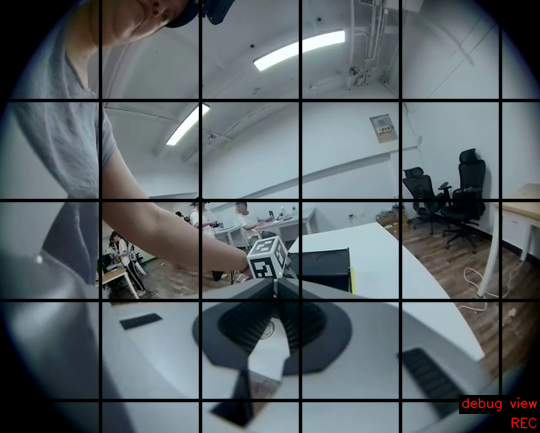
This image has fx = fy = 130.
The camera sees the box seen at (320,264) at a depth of 0.39 meters.
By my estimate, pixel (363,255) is 0.48 meters from the camera.
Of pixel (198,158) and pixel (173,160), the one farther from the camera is pixel (198,158).
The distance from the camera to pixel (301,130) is 2.32 meters.
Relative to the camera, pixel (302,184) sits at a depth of 2.64 meters.
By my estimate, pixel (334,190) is 2.43 meters from the camera.
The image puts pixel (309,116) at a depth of 2.19 meters.
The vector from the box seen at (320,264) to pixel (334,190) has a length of 2.38 meters.
